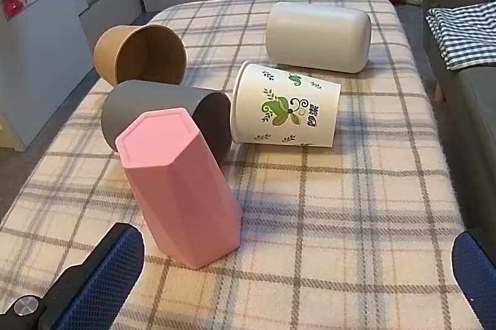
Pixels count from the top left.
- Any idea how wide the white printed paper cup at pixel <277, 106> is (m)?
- 0.081 meters
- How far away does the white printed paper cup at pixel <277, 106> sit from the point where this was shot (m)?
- 0.282 meters
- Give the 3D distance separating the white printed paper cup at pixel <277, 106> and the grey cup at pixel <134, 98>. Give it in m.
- 0.116 meters
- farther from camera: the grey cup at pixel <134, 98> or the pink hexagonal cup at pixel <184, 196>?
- the grey cup
